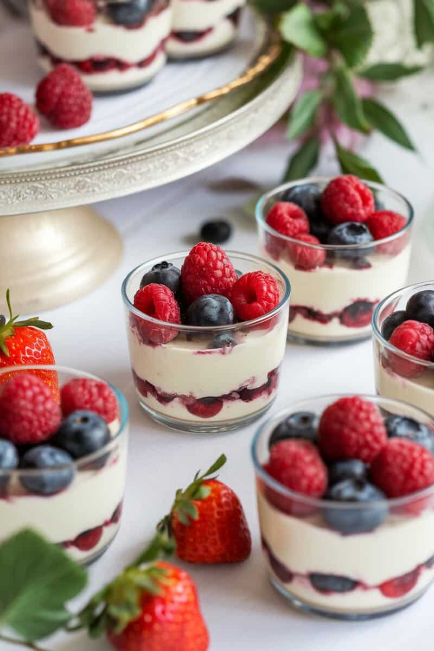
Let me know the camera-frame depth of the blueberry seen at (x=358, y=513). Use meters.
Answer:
0.411
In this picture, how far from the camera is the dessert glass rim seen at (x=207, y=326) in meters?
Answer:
0.501
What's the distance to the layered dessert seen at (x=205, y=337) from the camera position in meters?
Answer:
0.504
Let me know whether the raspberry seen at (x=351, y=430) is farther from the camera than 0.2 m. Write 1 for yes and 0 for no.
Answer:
1
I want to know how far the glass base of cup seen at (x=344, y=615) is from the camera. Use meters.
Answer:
0.441
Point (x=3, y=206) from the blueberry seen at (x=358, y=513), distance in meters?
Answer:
0.234
